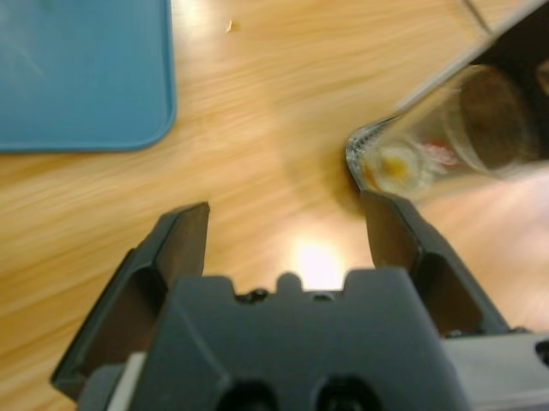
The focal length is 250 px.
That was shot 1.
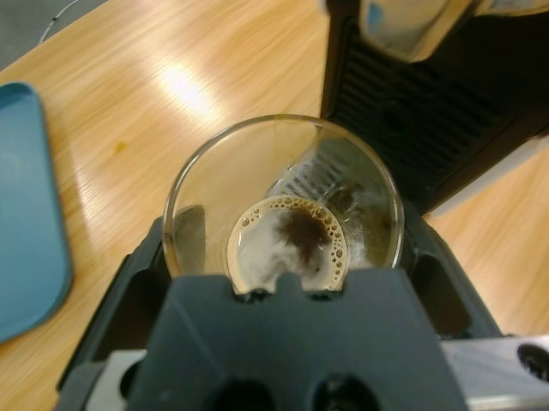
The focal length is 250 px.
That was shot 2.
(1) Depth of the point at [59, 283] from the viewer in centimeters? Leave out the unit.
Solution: 17.6
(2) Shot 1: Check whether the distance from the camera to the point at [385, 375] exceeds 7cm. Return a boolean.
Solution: False
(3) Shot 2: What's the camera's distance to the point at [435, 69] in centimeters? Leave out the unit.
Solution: 8.8
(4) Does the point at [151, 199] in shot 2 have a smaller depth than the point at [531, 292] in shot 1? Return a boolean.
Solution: True
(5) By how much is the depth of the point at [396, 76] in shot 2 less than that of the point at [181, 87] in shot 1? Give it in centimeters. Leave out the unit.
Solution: 9.9
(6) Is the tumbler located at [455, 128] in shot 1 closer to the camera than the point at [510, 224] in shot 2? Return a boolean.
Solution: True
